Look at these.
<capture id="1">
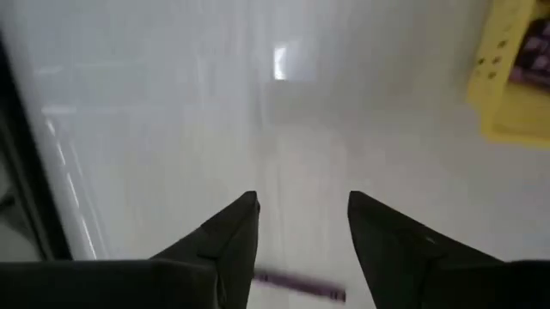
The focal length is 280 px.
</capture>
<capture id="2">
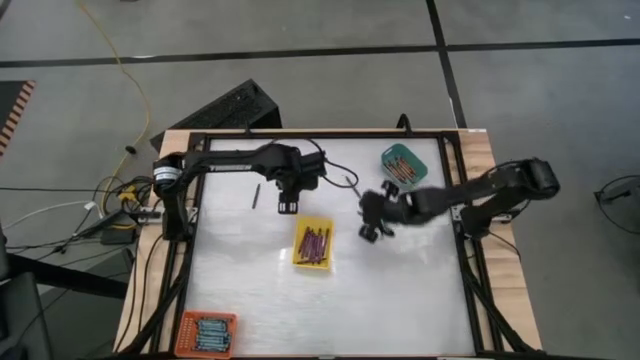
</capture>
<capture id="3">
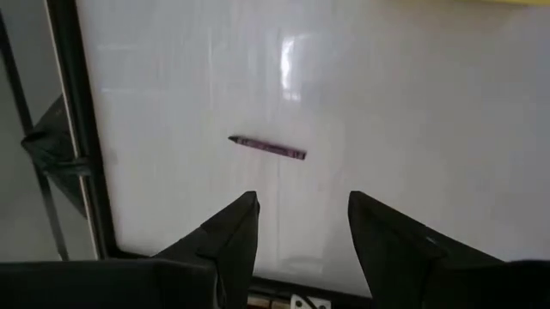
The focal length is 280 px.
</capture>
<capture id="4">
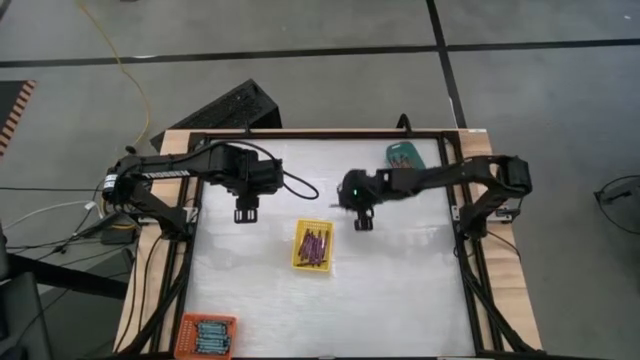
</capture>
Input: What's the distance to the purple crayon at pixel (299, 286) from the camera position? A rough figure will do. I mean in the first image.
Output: About 233 millimetres
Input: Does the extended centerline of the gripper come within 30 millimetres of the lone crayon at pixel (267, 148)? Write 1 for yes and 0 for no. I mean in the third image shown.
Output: 0
